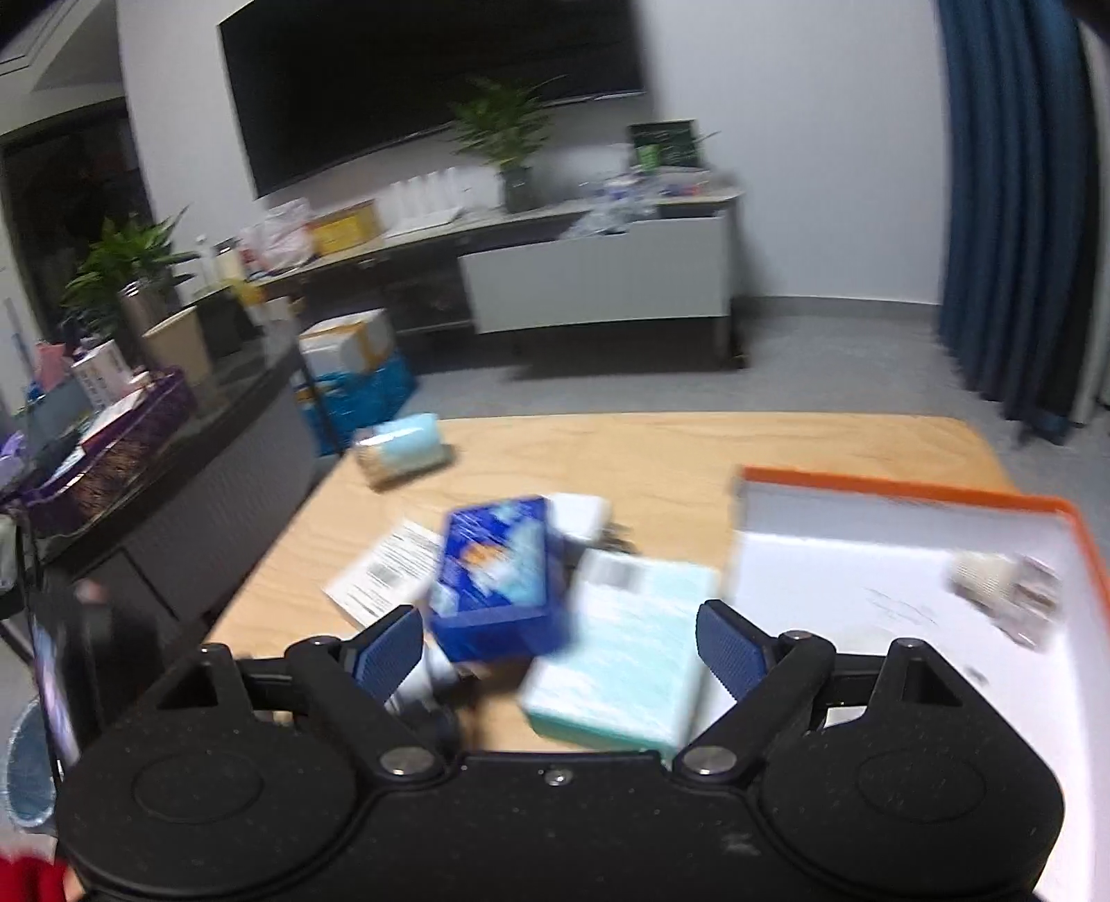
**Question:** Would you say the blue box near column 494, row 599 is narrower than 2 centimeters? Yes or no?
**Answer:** No

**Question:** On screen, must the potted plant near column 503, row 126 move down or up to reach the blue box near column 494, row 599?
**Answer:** Down

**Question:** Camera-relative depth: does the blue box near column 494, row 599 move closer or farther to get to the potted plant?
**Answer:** Farther

